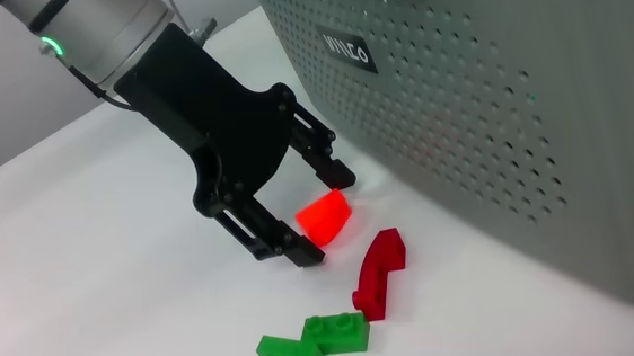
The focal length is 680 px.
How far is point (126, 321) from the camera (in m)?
0.425
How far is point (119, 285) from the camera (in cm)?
45.8
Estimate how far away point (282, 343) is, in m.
0.341
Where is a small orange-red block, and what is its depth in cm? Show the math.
Pixel: (324, 217)
Opposite edges: (315, 201), (338, 233)
Span in the image = √((338 - 315)² + (233 - 201)²) = 39 px
True span ≈ 2.3 cm
Depth = focal length × true span / span in the image = 680 × 2.3 / 39 = 40.1 cm
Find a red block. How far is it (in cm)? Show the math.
Pixel: (377, 273)
Opposite edges: (363, 315), (397, 230)
Span in the image = √((397 - 363)² + (315 - 230)²) = 92 px
True span ≈ 4.7 cm
Depth = focal length × true span / span in the image = 680 × 4.7 / 92 = 34.7 cm
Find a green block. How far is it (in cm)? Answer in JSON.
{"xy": [317, 338], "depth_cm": 33.7}
